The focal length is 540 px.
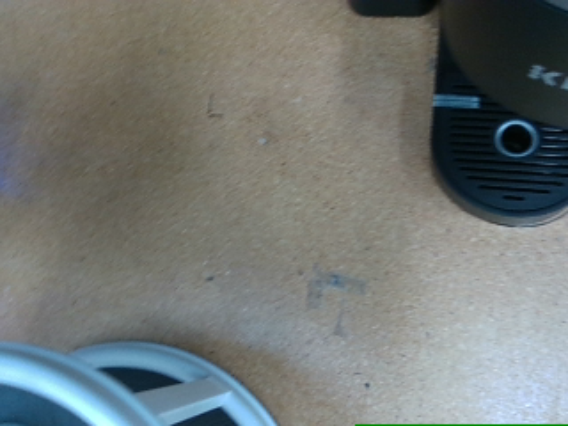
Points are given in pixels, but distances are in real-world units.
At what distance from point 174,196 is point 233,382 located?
16.6cm

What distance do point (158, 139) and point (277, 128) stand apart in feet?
0.359

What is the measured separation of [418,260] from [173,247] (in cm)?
20.3

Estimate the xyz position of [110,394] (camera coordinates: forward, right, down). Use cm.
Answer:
(26.2, -8.7, 8.7)

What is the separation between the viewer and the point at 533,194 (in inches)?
15.13

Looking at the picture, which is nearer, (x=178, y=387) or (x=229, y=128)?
(x=178, y=387)

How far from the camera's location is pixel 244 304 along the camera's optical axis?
0.439m

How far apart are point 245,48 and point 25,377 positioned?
1.087 feet

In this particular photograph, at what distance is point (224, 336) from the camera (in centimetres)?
43.6

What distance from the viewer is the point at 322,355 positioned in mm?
417

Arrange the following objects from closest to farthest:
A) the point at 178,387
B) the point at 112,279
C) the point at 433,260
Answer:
the point at 178,387, the point at 433,260, the point at 112,279

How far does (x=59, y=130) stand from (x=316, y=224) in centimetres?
26.3

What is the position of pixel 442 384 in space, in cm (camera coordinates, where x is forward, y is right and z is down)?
(39.5, 10.8, 12.4)

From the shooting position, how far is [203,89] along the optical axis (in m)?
0.490

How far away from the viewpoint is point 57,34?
1.763 feet

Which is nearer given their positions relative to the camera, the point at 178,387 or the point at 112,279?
the point at 178,387

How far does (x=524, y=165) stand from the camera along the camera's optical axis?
0.390 m

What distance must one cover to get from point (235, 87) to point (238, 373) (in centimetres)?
24.4

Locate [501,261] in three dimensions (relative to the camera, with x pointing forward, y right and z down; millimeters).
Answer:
(405, 155, 37)

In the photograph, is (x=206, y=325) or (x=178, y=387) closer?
(x=178, y=387)

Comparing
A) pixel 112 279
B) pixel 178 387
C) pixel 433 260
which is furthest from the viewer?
pixel 112 279

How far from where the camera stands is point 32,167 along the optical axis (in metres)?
0.509

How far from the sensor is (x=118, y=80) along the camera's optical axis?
0.511 meters
